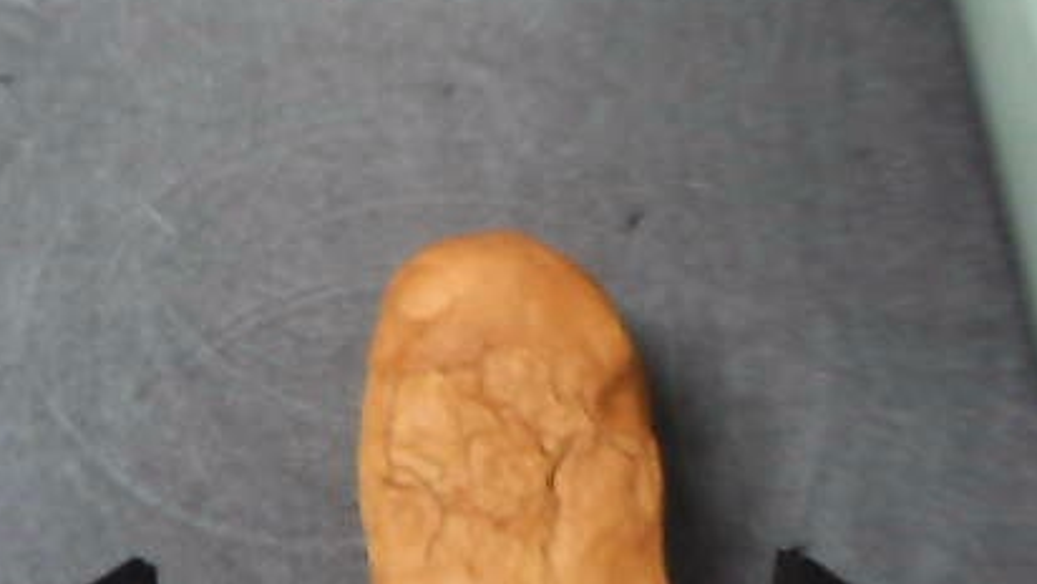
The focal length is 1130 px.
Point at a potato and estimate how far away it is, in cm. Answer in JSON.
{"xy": [507, 444], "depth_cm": 18.1}
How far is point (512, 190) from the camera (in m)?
0.244
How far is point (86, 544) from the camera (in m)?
0.224
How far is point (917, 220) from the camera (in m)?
0.239
